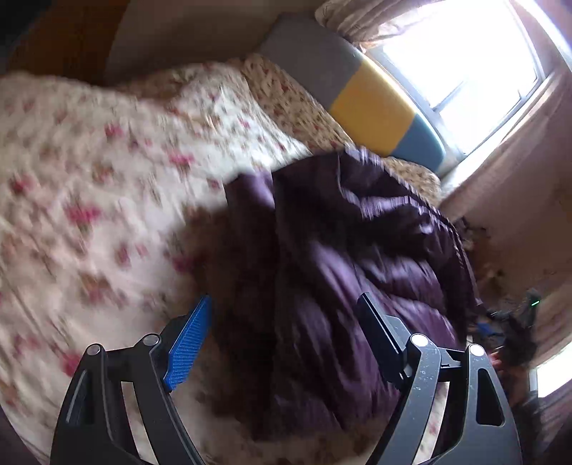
**Question:** Measured from the camera, is the spot at (470,251) farther than the spot at (326,343)? True or false?
**Answer:** true

**Question:** 100 mm — is the spot at (113,184) closer than that to the camera? True or false?
**Answer:** false

**Question:** between the spot at (325,295) and the spot at (183,328) which is further from camera
**Answer:** spot at (325,295)

**Question:** What distance is the spot at (304,127) from the camera at? [mm] No need to be exact. Just the number.
**Answer:** 760

